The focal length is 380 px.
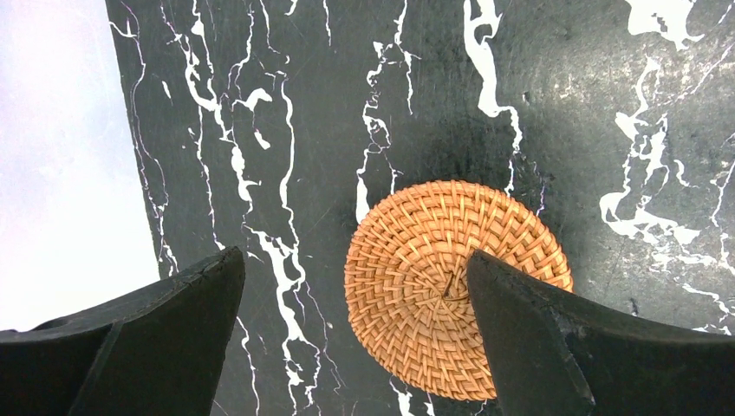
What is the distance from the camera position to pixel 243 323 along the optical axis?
0.219m

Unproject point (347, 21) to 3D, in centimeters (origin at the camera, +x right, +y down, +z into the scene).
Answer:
(-0.5, -8.2, 16.0)

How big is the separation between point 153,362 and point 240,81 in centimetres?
14.4

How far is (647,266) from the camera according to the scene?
0.134 meters

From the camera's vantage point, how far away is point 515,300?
104 millimetres

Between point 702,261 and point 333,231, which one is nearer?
point 702,261

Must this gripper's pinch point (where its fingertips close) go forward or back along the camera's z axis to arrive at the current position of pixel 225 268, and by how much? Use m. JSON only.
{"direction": "back", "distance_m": 0.021}

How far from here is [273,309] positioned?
0.681 feet

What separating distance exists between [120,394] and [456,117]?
0.137 meters

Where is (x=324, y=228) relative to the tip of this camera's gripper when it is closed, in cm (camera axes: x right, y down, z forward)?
(-1.5, -0.9, 3.5)

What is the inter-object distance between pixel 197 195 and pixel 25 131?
4.05 inches

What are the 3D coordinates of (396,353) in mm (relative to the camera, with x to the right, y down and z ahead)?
(17, 66, 174)

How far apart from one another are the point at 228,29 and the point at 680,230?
209mm

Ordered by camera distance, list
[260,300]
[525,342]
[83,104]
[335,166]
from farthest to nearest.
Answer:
[83,104], [260,300], [335,166], [525,342]

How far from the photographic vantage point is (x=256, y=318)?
21.4cm

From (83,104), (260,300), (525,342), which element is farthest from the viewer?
(83,104)

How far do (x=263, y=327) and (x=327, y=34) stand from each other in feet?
0.517

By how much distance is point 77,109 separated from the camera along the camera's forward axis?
232 millimetres

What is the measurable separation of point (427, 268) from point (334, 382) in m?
0.090

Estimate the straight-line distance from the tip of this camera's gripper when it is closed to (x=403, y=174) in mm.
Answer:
42

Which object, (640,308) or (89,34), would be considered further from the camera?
(89,34)

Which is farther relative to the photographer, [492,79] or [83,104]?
[83,104]

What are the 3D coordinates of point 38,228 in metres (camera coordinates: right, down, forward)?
(-0.185, 0.010, 0.212)

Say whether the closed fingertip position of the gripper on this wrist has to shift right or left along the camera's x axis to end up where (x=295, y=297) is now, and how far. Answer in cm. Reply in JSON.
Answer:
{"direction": "left", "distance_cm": 3.2}

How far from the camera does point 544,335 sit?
88mm

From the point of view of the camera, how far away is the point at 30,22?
0.701 feet

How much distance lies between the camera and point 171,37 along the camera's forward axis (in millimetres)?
199
